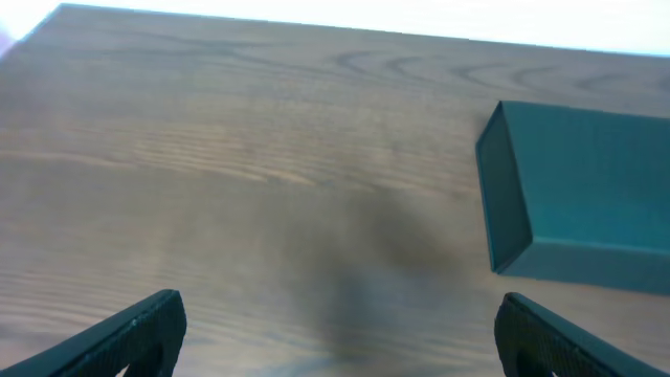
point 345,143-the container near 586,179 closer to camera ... The container near 586,179.
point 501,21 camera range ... 58.8 cm.
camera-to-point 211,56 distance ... 54.2 cm.
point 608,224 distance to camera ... 28.8 cm.
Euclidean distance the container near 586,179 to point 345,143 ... 26.3 cm.
